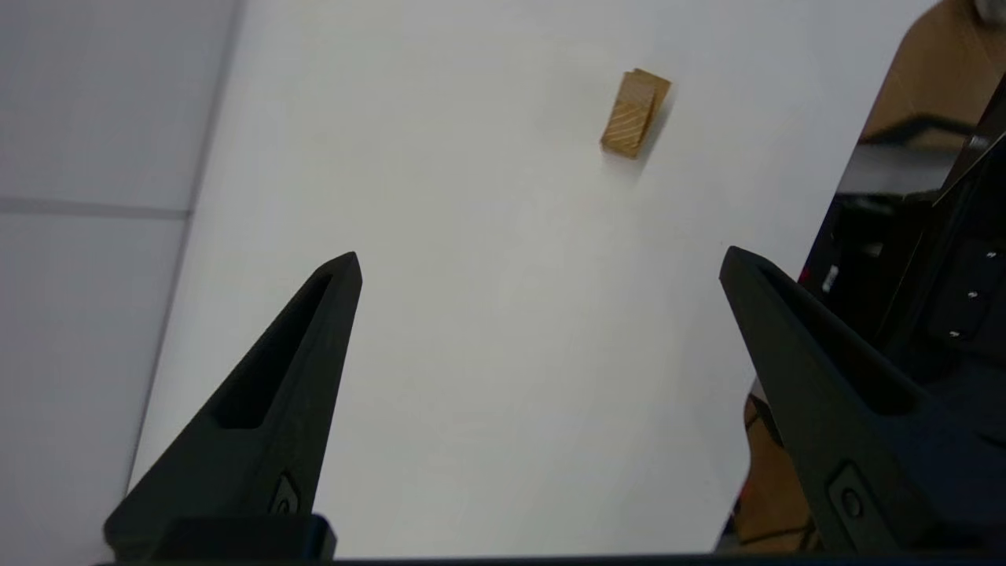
Question: Is the breadth of the triangular block smaller than 0.05 m? True or false?
Answer: true

Question: What's the camera's distance to the triangular block?
Answer: It's 0.383 m away.

